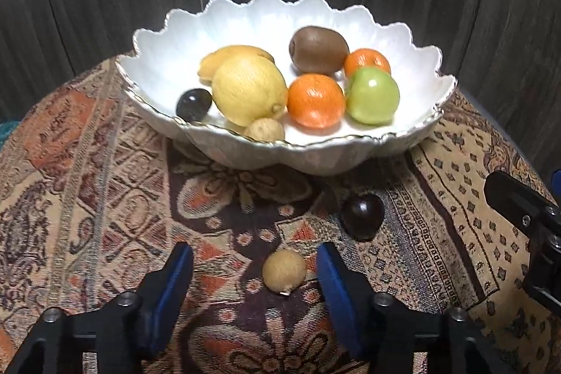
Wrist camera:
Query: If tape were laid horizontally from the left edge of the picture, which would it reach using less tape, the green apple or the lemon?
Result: The lemon
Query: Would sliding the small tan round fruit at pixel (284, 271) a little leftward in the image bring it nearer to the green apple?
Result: No
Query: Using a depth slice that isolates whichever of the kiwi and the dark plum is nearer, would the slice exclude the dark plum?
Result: No
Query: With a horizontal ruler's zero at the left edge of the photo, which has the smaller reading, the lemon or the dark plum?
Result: The lemon
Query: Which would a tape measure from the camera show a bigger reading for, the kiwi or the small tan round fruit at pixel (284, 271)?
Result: The kiwi
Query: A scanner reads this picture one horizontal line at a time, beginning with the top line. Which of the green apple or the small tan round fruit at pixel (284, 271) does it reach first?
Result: The green apple
